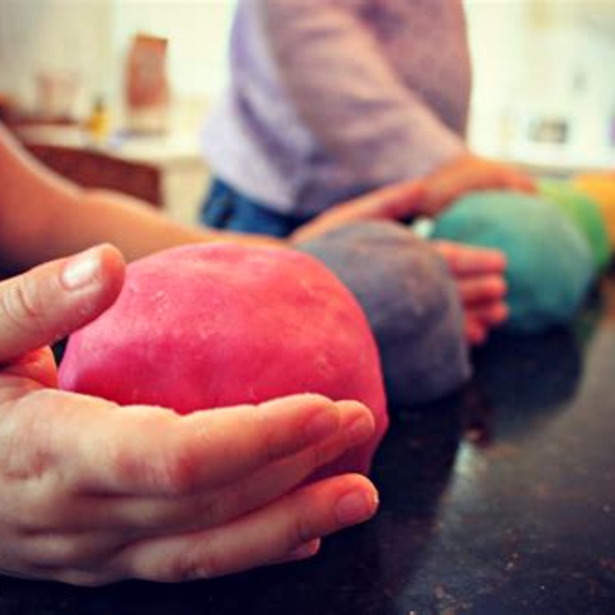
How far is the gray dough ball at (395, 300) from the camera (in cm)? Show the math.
Opposite edges: (353, 222), (454, 391)
Actual size: about 11.4 cm
Size in the image = sqrt((454 - 353)^2 + (391 - 222)^2) = 197 px
Focal length: about 750 px
Distance from the camera = focal length * actual size / size in the image = 750 * 11.4 / 197 = 43.4 cm
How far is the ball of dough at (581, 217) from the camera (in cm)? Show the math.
Opposite edges: (540, 178), (607, 265)
Actual size: about 12.0 cm
Size in the image = sqrt((607 - 540)^2 + (265 - 178)^2) = 110 px
Distance from the camera = focal length * actual size / size in the image = 750 * 12.0 / 110 = 81.8 cm
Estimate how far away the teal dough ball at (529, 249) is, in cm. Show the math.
Opposite edges: (467, 194), (573, 319)
Actual size: about 13.3 cm
Size in the image = sqrt((573 - 467)^2 + (319 - 194)^2) = 164 px
Distance from the camera = focal length * actual size / size in the image = 750 * 13.3 / 164 = 60.8 cm
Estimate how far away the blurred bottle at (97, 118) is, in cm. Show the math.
Opposite edges: (105, 100), (90, 135)
Actual size: about 4.4 cm
Size in the image = sqrt((105 - 90)^2 + (135 - 100)^2) = 38 px
Distance from the camera = focal length * actual size / size in the image = 750 * 4.4 / 38 = 86.8 cm
